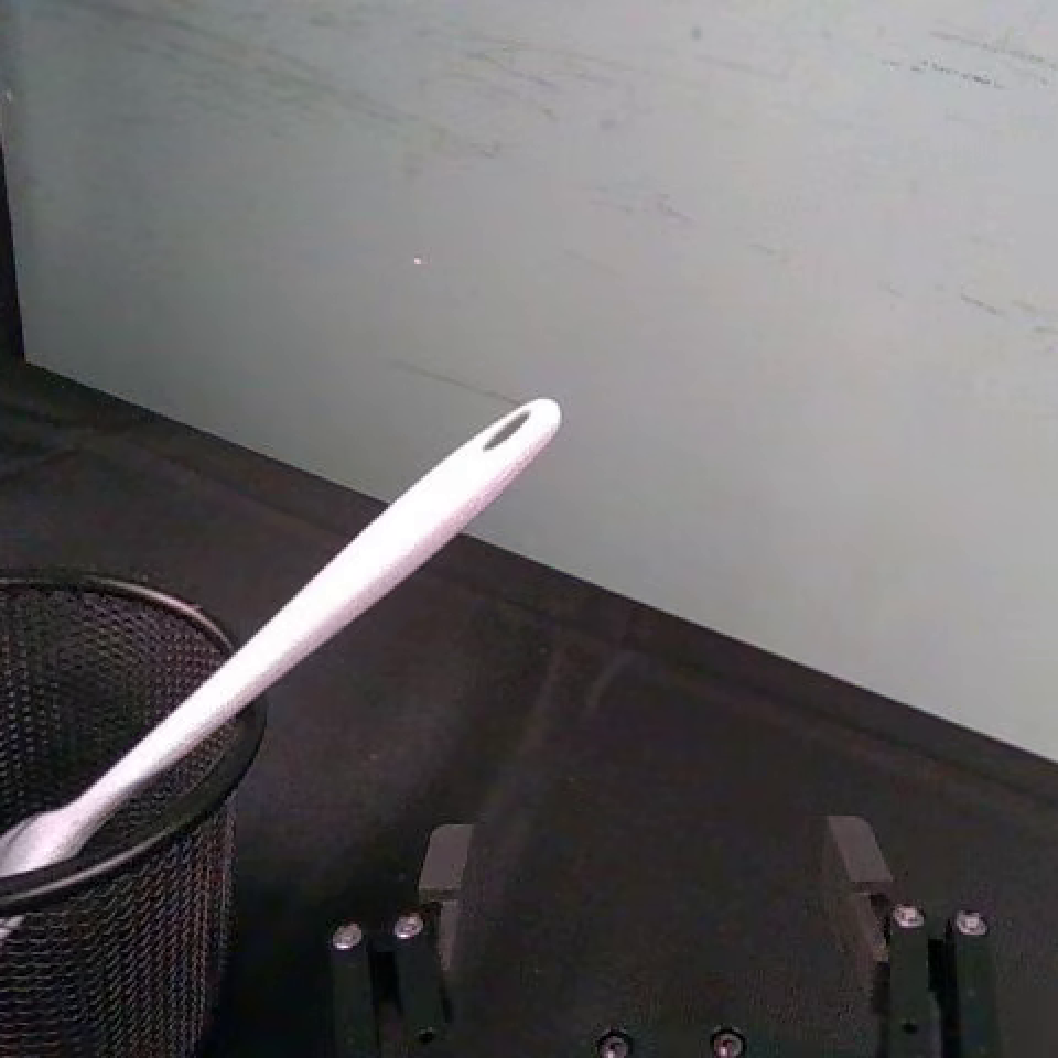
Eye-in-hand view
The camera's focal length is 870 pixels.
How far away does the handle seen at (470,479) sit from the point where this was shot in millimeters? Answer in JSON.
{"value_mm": 164}

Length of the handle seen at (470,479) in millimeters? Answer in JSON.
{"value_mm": 133}

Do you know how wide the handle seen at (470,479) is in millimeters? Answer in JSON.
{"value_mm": 12}

